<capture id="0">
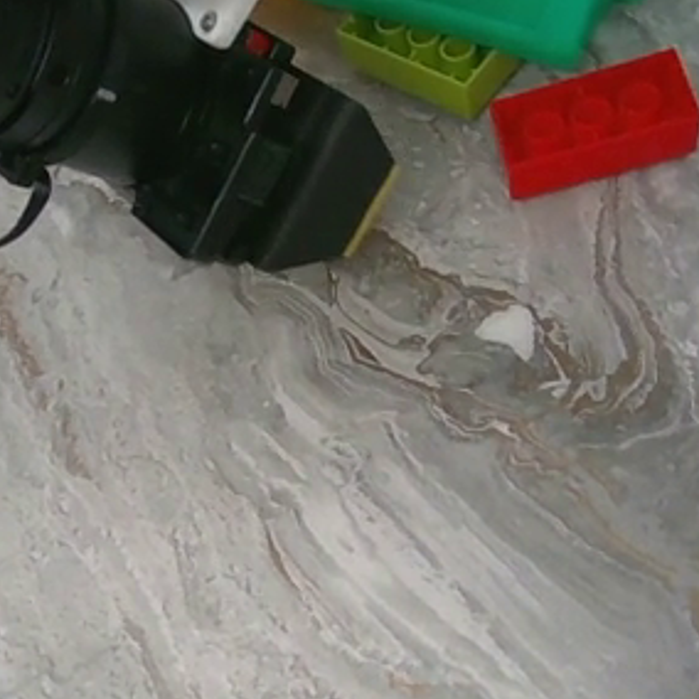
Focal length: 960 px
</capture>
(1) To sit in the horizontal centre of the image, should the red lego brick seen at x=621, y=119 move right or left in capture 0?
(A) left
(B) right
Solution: A
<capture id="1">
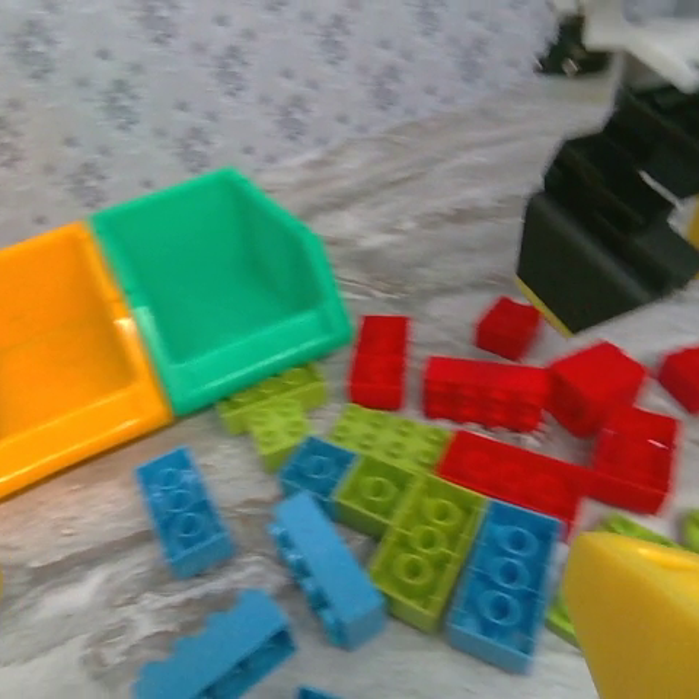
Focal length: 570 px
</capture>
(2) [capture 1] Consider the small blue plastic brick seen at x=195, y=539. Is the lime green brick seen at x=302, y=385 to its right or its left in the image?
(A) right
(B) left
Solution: A
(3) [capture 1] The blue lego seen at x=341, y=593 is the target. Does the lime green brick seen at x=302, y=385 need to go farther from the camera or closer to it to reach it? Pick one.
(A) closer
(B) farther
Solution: A
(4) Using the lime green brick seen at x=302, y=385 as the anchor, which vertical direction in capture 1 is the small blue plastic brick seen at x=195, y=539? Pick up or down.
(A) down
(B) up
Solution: A
